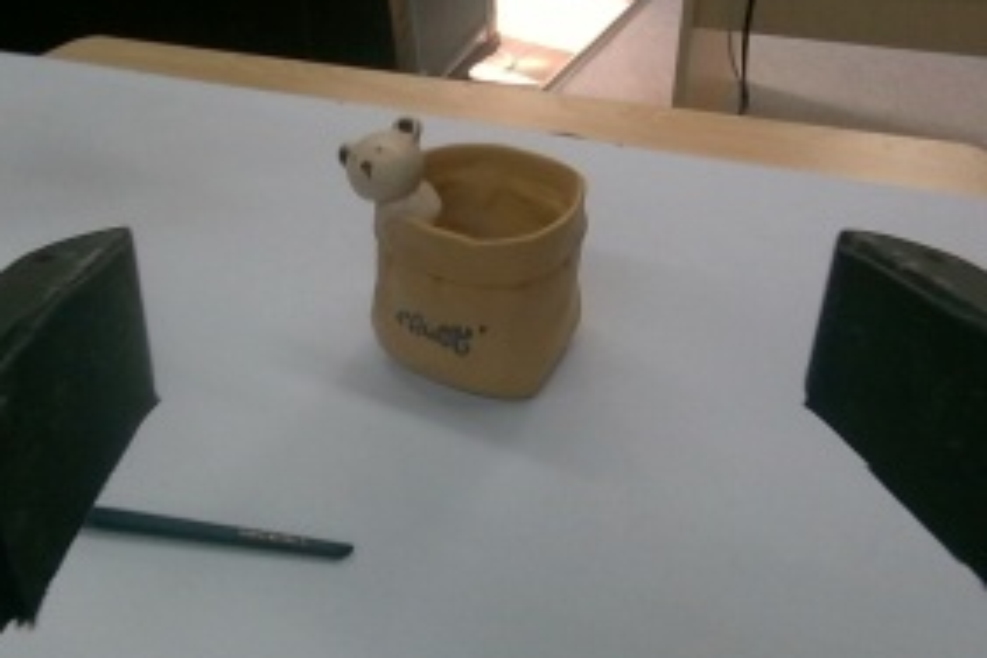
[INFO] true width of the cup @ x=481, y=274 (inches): 2.8
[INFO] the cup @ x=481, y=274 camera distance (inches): 10.3
